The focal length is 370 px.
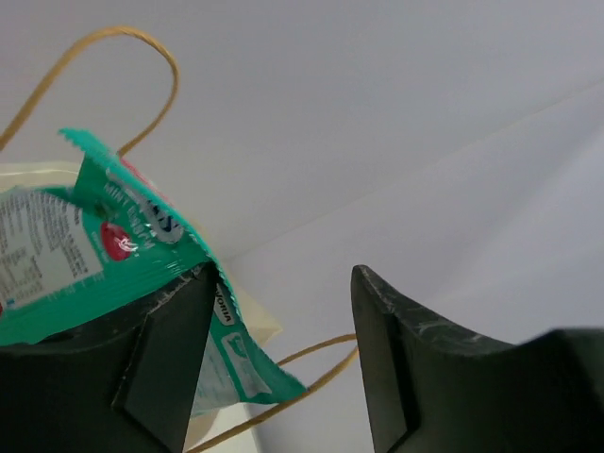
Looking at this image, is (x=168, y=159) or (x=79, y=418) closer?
(x=79, y=418)

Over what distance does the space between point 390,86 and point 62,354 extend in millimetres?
469

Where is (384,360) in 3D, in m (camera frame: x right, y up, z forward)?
(0.022, -0.032, 0.089)

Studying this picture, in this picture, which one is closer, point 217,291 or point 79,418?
point 79,418

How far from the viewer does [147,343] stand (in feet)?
0.27

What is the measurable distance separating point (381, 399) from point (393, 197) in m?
0.68

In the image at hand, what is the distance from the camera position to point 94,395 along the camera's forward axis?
0.202 feet

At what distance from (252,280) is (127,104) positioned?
554 mm

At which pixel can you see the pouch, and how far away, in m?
(85, 245), 0.154 m

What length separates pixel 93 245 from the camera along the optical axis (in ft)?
0.50

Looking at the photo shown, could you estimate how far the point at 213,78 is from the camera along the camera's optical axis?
13.42 inches

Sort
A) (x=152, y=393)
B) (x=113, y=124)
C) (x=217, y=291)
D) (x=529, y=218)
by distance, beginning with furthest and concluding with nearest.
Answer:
(x=529, y=218), (x=113, y=124), (x=217, y=291), (x=152, y=393)

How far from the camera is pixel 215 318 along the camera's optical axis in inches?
5.68

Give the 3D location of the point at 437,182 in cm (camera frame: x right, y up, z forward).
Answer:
(27.3, 9.1, 70.7)

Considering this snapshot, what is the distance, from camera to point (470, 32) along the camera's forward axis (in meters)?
0.41

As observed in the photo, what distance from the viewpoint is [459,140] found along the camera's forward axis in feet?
2.16

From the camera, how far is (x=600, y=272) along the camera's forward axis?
587mm

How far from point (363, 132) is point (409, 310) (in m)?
0.47
